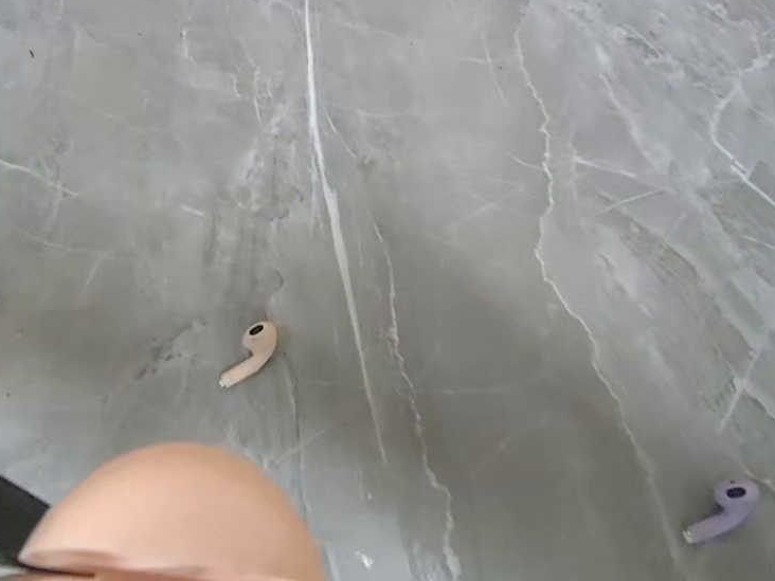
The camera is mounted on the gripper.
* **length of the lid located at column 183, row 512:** 3.7 cm
